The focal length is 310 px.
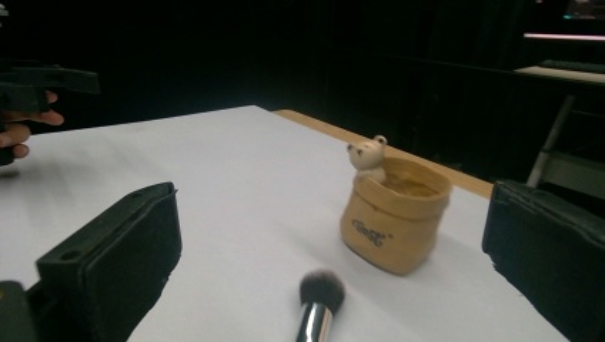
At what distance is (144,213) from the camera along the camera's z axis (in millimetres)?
70

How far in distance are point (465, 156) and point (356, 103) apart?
92.7 centimetres

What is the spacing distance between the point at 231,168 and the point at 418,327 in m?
0.297

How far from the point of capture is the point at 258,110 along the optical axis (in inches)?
27.49

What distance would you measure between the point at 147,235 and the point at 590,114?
1826 millimetres

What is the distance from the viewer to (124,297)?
6.3 cm

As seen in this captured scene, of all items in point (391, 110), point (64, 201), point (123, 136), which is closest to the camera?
point (64, 201)

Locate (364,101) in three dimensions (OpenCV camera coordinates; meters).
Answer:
(0.316, -0.349, 1.566)

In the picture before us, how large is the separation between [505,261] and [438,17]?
2.037m

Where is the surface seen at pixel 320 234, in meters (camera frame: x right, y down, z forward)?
(0.018, 0.063, 0.308)

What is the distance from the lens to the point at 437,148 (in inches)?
80.24

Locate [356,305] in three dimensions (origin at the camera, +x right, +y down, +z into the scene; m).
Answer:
(0.040, 0.101, 0.232)

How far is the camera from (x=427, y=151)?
73.28 inches

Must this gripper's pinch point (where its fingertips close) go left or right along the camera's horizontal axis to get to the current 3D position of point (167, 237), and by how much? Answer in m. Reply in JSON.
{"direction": "left", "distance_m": 0.043}

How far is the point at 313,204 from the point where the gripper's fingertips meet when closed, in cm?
24.9

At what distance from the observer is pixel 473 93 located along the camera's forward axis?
184.3 centimetres

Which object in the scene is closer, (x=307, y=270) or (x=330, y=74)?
(x=307, y=270)

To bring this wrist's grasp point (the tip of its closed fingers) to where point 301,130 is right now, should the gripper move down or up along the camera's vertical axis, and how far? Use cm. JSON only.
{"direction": "up", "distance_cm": 8.4}

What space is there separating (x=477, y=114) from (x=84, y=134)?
199.8 centimetres

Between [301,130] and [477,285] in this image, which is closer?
[477,285]

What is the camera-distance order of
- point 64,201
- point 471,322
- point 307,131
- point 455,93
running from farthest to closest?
1. point 455,93
2. point 307,131
3. point 64,201
4. point 471,322

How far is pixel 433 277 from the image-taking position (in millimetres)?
263

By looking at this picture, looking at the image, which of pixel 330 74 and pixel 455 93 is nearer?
pixel 330 74

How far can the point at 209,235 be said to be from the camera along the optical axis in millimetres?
294

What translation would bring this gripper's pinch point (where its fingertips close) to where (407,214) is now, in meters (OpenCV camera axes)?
(0.070, 0.026, 0.120)

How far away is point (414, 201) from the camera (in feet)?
0.745
